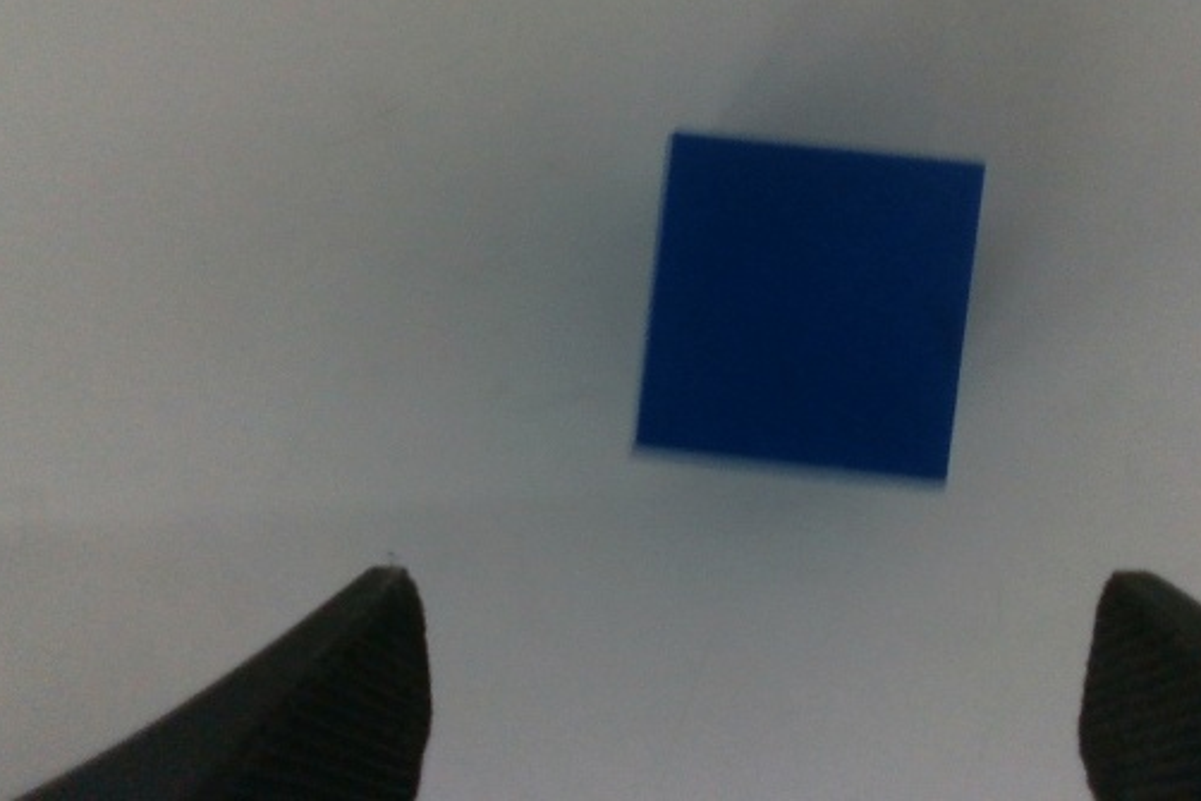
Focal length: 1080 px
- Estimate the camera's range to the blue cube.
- 0.166 m
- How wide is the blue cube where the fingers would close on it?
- 0.049 m
